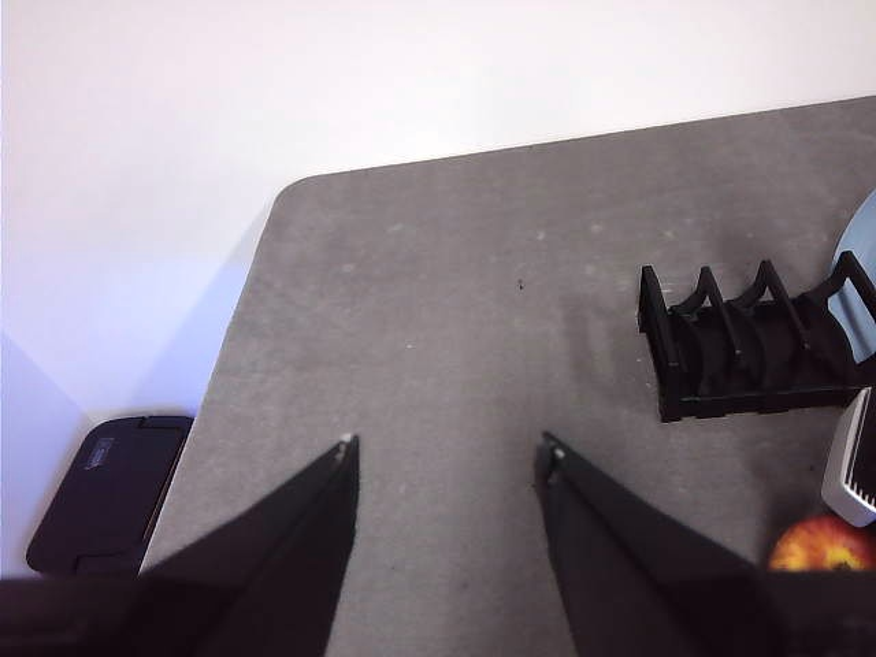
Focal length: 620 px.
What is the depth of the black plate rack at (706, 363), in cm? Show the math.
Physical size ≈ 12.4 cm
Edge pixels: (755, 279), (764, 411)
Size in the image = √((764 − 755)² + (411 − 279)²) = 132 px
Depth = focal length × physical size / size in the image = 620 × 12.4 / 132 = 58.2 cm
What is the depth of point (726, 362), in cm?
55.1
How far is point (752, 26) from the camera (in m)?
0.765
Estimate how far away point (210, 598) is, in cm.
6.7
